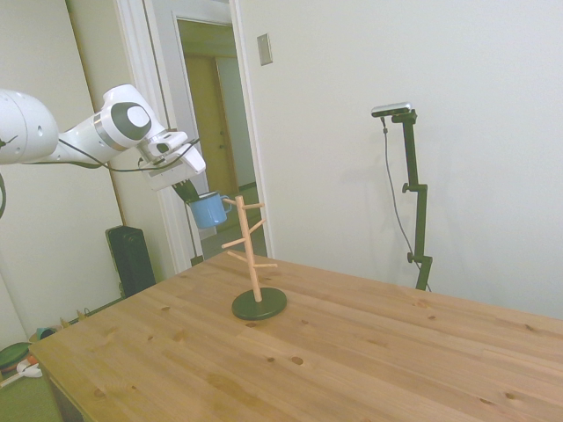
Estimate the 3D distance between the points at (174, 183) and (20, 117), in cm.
41.7
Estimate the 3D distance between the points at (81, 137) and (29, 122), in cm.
23.4
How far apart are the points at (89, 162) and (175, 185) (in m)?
0.204
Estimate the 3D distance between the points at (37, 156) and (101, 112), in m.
0.206
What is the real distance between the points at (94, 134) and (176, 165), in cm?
18.7
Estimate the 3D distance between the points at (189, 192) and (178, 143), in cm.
13.9
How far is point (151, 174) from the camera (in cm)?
90.5
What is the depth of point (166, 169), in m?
0.864
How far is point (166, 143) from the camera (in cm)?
79.3
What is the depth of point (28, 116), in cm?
50.2
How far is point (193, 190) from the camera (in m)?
0.902
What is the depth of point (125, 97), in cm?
76.7
